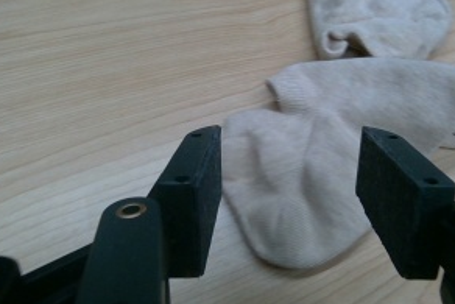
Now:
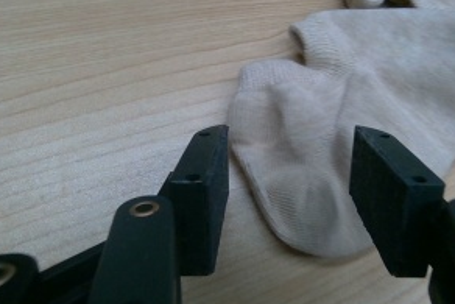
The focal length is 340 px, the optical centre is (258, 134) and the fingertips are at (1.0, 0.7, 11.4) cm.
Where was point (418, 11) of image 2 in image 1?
[370, 60]
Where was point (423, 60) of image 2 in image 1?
[374, 100]
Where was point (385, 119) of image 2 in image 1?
[344, 152]
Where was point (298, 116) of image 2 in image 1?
[272, 154]
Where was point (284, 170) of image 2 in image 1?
[262, 200]
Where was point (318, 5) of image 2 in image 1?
[295, 56]
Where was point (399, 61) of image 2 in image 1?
[356, 103]
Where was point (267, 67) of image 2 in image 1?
[245, 117]
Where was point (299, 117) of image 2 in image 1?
[273, 156]
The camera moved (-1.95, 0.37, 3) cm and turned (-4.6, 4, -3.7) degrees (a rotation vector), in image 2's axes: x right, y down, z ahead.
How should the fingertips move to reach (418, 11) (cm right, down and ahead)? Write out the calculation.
In image 1: (370, 60)
Lens distortion: small
Corrected for the turn = (370, 60) rotated by (4.6, -4, 3.7) degrees = (352, 39)
Parallax in x = 352 − 418 = -66 px
Pixels from centre = 352 − 258 = 94 px
Depth = (focal length × move right − pixels from centre × move ahead) ÷ parallax = (340 × (-1.95) − 94 × 3) ÷ (-66) = (-663 − 282) ÷ (-66) = -945 ÷ (-66) = 14.3 cm
Right of the camera = (x − centre x) × depth ÷ focal length = (418 − 258) × 14.3 ÷ 340 = 6.7 cm
Down from the camera = (y − centre y) × depth ÷ focal length = (11 − 134) × 14.3 ÷ 340 = -5.2 cm
From the fingertips = (right, down, depth) − fingertips = (6.7, -5.2, 14.3) − (1.0, 0.7, 11.4) = (5.7, -5.9, 2.9) cm
Between the fingers? no
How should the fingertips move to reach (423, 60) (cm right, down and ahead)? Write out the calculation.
In image 1: (374, 100)
Lens distortion: small
Corrected for the turn = (374, 100) rotated by (4.6, -4, 3.7) degrees = (352, 80)
Parallax in x = 352 − 423 = -71 px
Pixels from centre = 352 − 258 = 94 px
Depth = (focal length × move right − pixels from centre × move ahead) ÷ parallax = (340 × (-1.95) − 94 × 3) ÷ (-71) = (-663 − 282) ÷ (-71) = -945 ÷ (-71) = 13.3 cm
Right of the camera = (x − centre x) × depth ÷ focal length = (423 − 258) × 13.3 ÷ 340 = 6.5 cm
Down from the camera = (y − centre y) × depth ÷ focal length = (60 − 134) × 13.3 ÷ 340 = -2.9 cm
From the fingertips = (right, down, depth) − fingertips = (6.5, -2.9, 13.3) − (1.0, 0.7, 11.4) = (5.5, -3.6, 1.9) cm
Between the fingers? no
